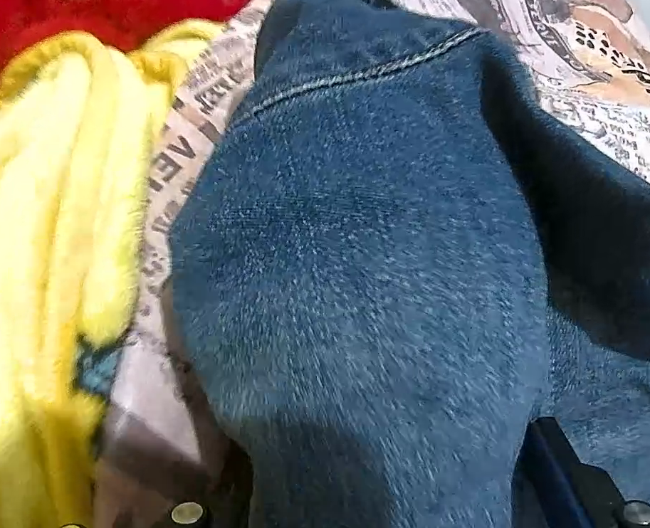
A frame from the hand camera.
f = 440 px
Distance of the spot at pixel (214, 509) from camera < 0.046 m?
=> no
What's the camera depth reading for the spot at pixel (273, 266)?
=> about 0.087 m
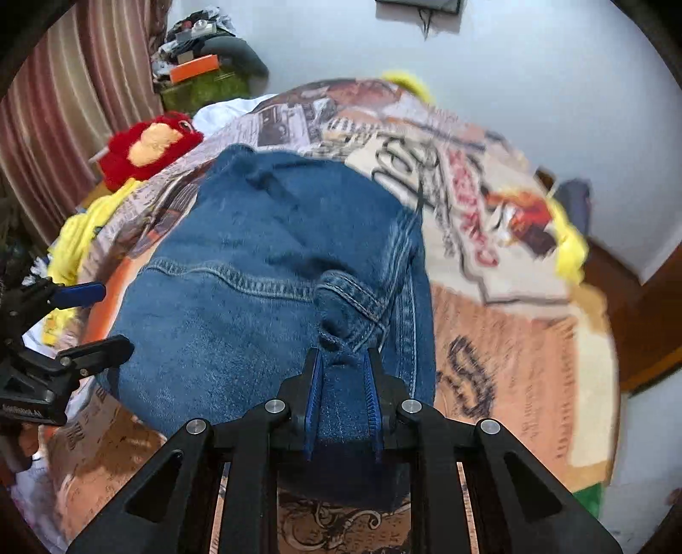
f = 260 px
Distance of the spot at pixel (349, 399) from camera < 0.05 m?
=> no
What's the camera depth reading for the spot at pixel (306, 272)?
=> about 0.151 m
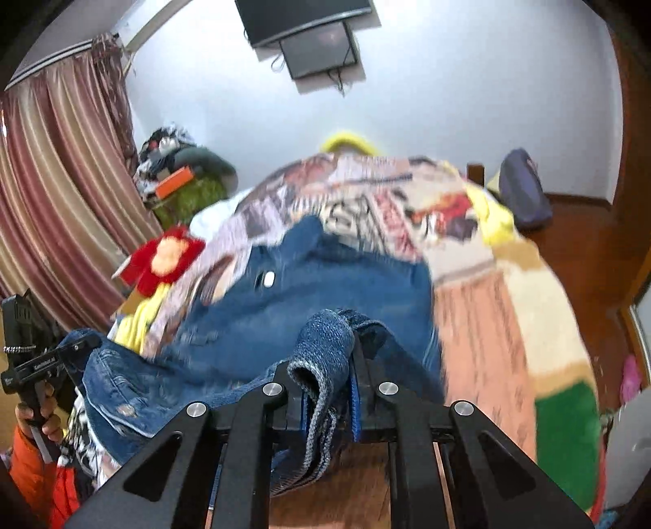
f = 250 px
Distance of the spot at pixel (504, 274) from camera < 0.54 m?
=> yes
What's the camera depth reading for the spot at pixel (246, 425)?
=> about 0.059 m
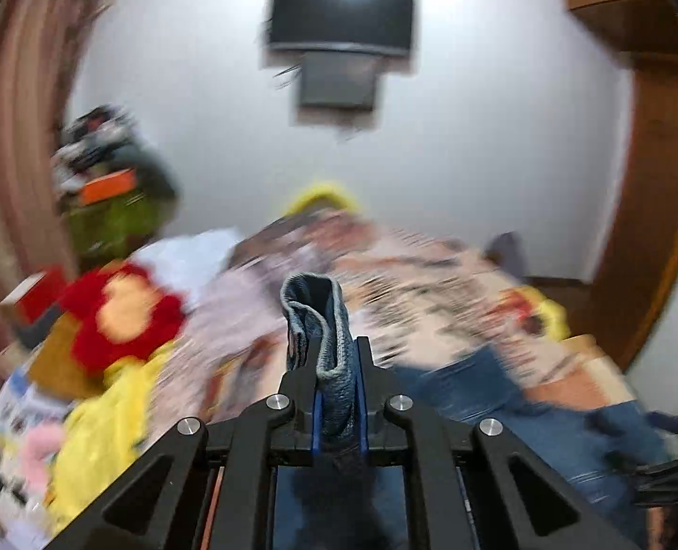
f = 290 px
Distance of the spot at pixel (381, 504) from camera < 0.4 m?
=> yes
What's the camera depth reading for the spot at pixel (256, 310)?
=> about 0.561 m
